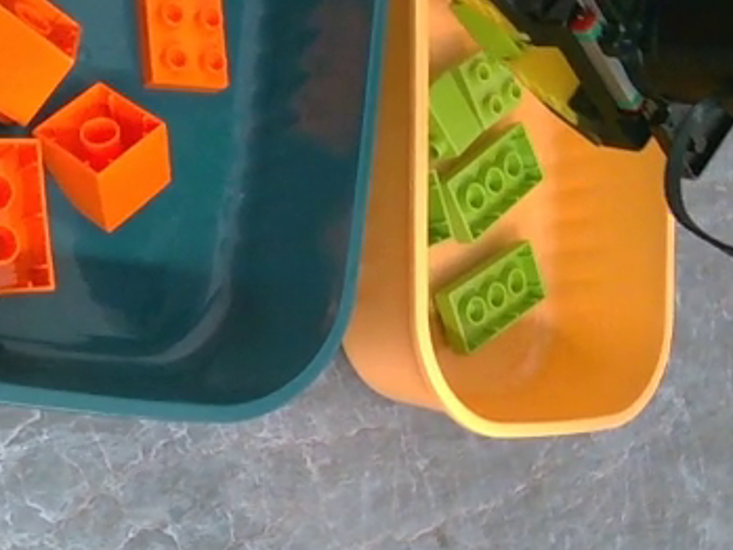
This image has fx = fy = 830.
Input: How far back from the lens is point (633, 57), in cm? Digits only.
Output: 27.5
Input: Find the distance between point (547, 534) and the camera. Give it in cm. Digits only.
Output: 44.3
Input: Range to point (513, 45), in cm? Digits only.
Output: 32.8
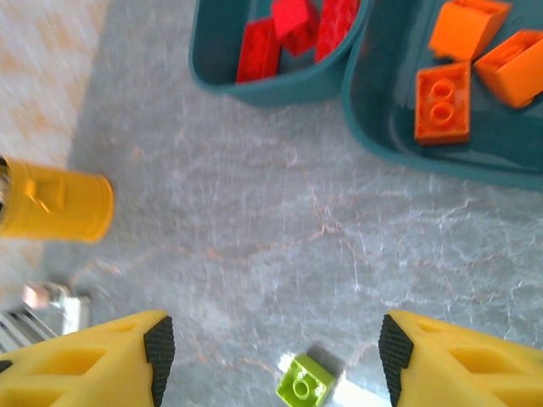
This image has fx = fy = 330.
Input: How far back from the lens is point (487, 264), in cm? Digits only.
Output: 21.3
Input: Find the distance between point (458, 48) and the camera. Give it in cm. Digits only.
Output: 22.3
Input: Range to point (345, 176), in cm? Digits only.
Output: 27.2
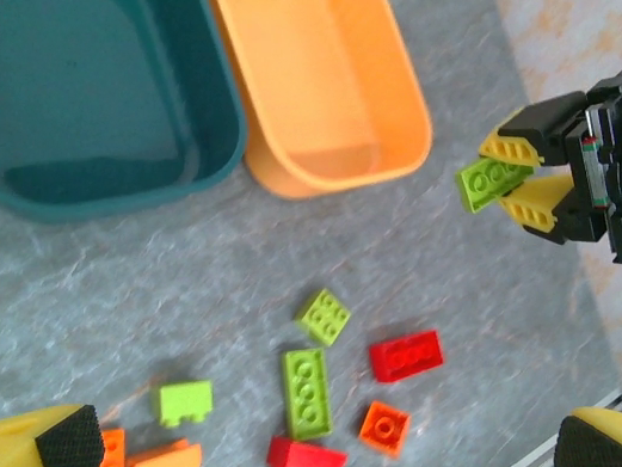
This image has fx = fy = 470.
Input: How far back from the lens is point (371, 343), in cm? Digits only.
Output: 40.0
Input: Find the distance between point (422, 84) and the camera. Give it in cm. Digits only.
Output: 51.7
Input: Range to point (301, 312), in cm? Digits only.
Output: 36.6
